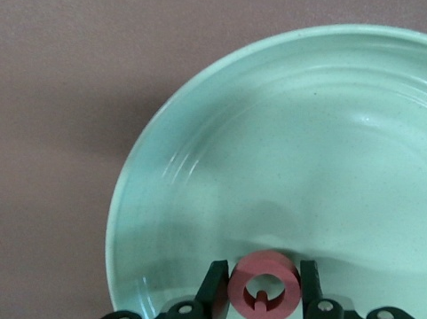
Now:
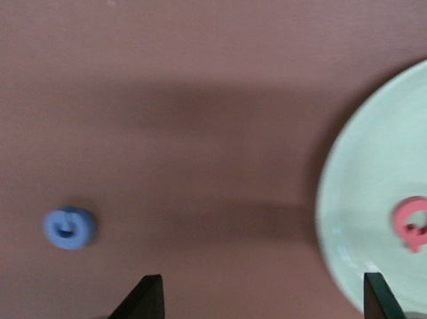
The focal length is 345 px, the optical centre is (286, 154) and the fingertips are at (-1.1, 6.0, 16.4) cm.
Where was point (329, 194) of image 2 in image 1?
[124, 241]
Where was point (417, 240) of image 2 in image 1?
[265, 318]
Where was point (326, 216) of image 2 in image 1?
[119, 281]
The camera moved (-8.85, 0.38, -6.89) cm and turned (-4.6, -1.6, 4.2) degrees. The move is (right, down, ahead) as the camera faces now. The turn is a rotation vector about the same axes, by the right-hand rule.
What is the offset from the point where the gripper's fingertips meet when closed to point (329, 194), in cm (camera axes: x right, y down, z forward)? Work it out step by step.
Same point in image 1: (124, 241)
Lens distortion: small
With the camera's turn undone = (124, 241) rotated by (4.6, 1.6, -4.2) degrees = (144, 222)
Parallax in x = 144 − 329 = -185 px
Pixels from centre = 144 − 286 = -142 px
Depth = (focal length × move right − pixels from centre × move ahead) ÷ parallax = (345 × (-8.85) − (-142) × (-6.89)) ÷ (-185) = (-3053.25 − 978.38) ÷ (-185) = -4031.63 ÷ (-185) = 21.8 cm
Right of the camera = (x − centre x) × depth ÷ focal length = (329 − 286) × 21.8 ÷ 345 = 2.7 cm
Down from the camera = (y − centre y) × depth ÷ focal length = (194 − 154) × 21.8 ÷ 345 = 2.5 cm
Offset = (right, down, depth) − fingertips = (2.7, 2.5, 21.8) − (-1.1, 6.0, 16.4) = (3.8, -3.5, 5.4) cm
Between the fingers? no
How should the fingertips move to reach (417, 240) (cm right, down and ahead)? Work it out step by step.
Same point in image 1: (265, 318)
Lens distortion: small
With the camera's turn undone = (265, 318) rotated by (4.6, 1.6, -4.2) degrees = (286, 286)
Parallax in x = 286 − 417 = -131 px
Pixels from centre = 286 − 286 = 0 px
Depth = (focal length × move right − pixels from centre × move ahead) ÷ parallax = (345 × (-8.85) − 0 × (-6.89)) ÷ (-131) = (-3053.25 − 0) ÷ (-131) = -3053.25 ÷ (-131) = 23.3 cm
Right of the camera ≈ 9.0 cm
Down from the camera ≈ 5.9 cm
Offset = (right, down, depth) − fingertips = (9.0, 5.9, 23.3) − (-1.1, 6.0, 16.4) = (10.1, -0.1, 6.9) cm
Between the fingers? no
